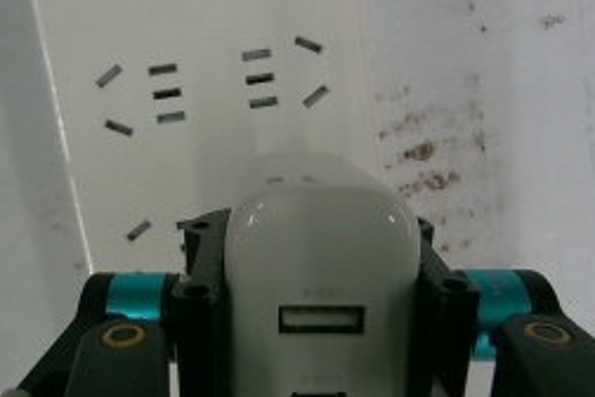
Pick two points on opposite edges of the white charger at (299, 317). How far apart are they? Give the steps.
Physical size ≈ 2.9 cm
Opposite edges: (232, 317), (412, 317)
Apparent size = 412 − 232 = 180 px
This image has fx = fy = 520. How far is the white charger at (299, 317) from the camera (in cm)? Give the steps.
Depth = focal length × physical size ÷ apparent size = 520 × 2.9 ÷ 180 = 8.4 cm
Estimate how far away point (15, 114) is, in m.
0.164
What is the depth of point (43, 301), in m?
0.172
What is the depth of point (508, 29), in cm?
16.8
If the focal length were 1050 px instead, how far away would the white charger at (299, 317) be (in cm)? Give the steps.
Depth = focal length × physical size ÷ apparent size = 1050 × 2.9 ÷ 180 = 16.9 cm
